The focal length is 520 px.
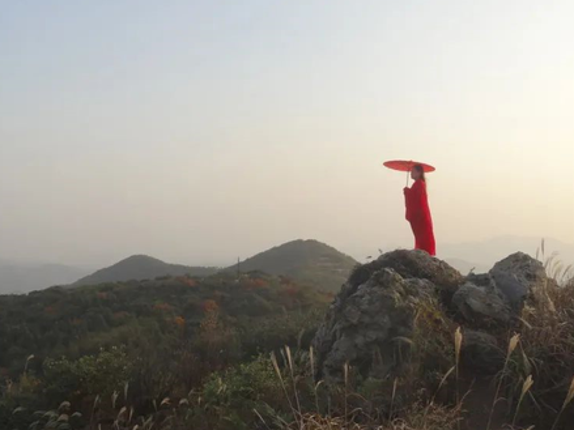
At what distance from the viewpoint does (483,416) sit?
190 inches

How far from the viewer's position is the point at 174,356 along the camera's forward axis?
8519 mm

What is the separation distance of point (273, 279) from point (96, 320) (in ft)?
42.7

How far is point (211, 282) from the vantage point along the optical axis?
28.3 meters

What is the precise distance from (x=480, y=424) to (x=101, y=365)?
203 inches

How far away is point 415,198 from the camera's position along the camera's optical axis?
33.6ft

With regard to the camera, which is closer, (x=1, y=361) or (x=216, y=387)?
(x=216, y=387)

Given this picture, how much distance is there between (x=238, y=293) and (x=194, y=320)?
5656mm

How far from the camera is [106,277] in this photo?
67.5 metres

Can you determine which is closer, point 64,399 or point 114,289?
point 64,399

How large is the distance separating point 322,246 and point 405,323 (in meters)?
61.5

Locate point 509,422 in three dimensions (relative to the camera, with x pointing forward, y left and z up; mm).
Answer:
(4577, -1938, -1821)

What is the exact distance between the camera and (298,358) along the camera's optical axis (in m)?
7.45

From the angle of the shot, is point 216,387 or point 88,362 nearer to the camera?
point 216,387

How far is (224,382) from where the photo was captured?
592 centimetres

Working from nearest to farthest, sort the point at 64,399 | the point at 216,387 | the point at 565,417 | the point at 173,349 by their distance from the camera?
the point at 565,417
the point at 216,387
the point at 64,399
the point at 173,349

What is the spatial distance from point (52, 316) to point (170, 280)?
899cm

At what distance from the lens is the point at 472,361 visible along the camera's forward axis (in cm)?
587

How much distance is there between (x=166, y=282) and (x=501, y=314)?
2357 centimetres

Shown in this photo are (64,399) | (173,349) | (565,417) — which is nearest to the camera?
(565,417)

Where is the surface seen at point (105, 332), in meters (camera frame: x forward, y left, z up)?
(17.16, 6.09, -3.96)

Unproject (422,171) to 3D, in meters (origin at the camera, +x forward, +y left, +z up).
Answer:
(10.31, -2.67, 0.84)

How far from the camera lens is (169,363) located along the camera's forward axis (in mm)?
7672
